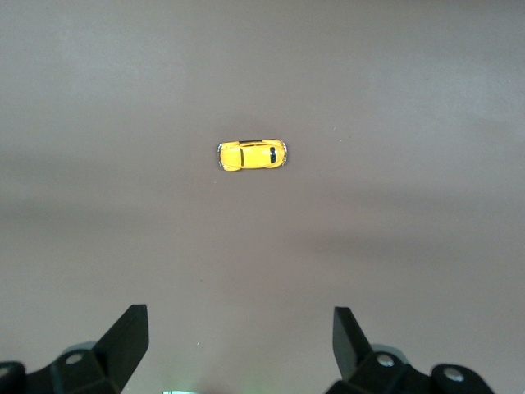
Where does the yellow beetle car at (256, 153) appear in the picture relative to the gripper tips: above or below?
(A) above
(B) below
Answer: (A) above
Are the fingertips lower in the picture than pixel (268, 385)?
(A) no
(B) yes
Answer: (A) no
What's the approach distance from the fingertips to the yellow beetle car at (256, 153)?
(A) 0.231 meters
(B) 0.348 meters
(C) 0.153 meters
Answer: (B) 0.348 meters
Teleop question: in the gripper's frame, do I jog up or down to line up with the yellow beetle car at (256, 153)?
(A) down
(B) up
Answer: (B) up
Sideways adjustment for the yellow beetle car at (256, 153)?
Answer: right: 0.001 meters
